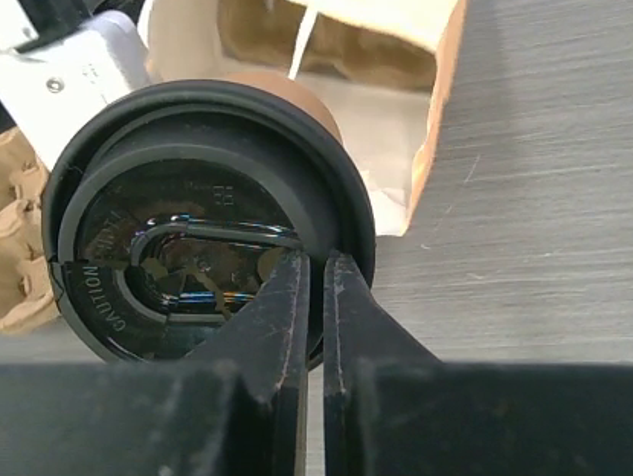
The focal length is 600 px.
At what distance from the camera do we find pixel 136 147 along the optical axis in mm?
136

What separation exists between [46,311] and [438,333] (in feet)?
1.13

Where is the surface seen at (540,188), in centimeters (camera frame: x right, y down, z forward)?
(18.9, -4.2, 49.6)

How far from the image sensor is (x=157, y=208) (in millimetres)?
144

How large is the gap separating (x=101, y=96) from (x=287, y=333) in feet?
0.45

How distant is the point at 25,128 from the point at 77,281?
75mm

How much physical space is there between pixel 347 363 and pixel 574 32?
1.779 ft

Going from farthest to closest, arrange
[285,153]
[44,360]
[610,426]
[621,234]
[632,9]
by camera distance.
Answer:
1. [44,360]
2. [632,9]
3. [621,234]
4. [285,153]
5. [610,426]

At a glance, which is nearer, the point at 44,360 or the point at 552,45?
the point at 552,45

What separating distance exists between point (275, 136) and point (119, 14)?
98mm

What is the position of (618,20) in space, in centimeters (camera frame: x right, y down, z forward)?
(27.2, -19.5, 51.6)

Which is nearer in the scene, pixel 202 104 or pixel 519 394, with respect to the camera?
pixel 519 394

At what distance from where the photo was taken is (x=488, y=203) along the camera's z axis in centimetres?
50.6

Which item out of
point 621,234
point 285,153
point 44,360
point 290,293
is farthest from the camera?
point 44,360

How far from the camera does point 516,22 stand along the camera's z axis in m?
0.55

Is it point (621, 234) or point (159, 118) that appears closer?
point (159, 118)

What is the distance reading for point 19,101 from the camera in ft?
0.64

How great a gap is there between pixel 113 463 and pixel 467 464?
0.02 m

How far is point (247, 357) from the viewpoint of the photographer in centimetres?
8.2

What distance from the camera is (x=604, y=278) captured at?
1.516ft

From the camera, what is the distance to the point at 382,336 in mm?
90

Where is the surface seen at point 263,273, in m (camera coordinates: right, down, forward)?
(-0.013, 0.009, 0.150)

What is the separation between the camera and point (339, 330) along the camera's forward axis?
0.305 feet
